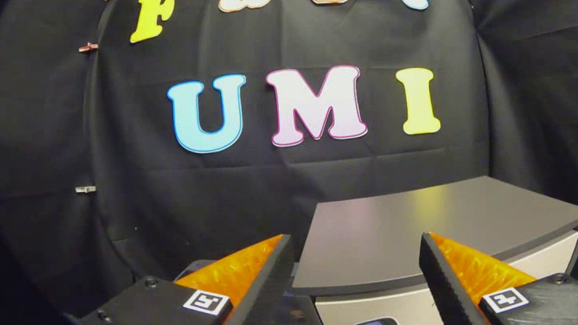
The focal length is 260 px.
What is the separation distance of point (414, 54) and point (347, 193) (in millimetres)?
693

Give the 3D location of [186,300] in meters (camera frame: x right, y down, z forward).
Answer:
(-0.042, 0.059, 0.079)

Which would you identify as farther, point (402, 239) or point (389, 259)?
point (402, 239)

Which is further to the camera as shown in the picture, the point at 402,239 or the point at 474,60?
the point at 474,60

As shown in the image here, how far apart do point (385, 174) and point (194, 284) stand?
0.92 metres

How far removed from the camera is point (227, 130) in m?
0.95

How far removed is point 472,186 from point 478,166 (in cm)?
58.2

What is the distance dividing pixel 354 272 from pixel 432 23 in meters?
1.15

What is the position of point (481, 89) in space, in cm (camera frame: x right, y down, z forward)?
(78.0, -33.9, 82.6)

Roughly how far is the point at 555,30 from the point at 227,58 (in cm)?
118.0

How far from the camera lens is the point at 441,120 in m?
0.88

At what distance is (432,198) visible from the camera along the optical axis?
1.407 feet

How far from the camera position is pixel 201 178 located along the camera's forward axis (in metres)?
0.97

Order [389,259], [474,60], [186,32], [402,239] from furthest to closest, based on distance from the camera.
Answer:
[186,32] → [474,60] → [402,239] → [389,259]

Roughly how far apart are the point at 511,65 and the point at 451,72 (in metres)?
0.26

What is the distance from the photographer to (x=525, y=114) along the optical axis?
2.073 feet

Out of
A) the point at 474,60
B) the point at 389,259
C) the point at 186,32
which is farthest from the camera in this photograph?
the point at 186,32

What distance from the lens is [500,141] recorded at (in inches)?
29.98

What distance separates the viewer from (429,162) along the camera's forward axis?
90.3 cm

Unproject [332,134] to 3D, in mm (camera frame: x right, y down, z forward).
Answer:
(156, -117, 934)

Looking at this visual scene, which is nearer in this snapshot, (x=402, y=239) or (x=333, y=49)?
(x=402, y=239)

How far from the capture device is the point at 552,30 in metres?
0.38

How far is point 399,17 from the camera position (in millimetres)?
882
